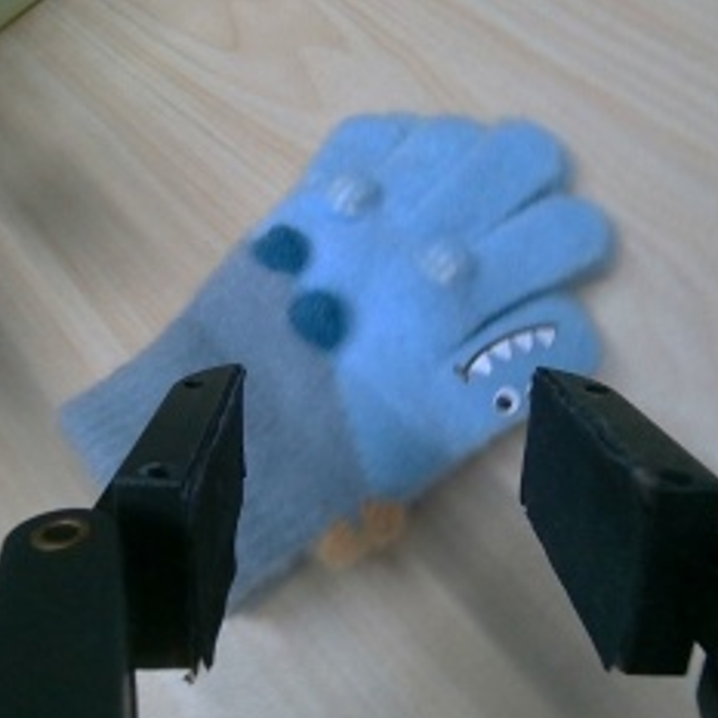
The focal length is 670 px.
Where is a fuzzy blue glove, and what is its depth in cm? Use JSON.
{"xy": [389, 309], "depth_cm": 15.0}
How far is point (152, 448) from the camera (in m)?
0.08
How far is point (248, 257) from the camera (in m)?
0.16
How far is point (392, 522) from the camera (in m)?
0.14
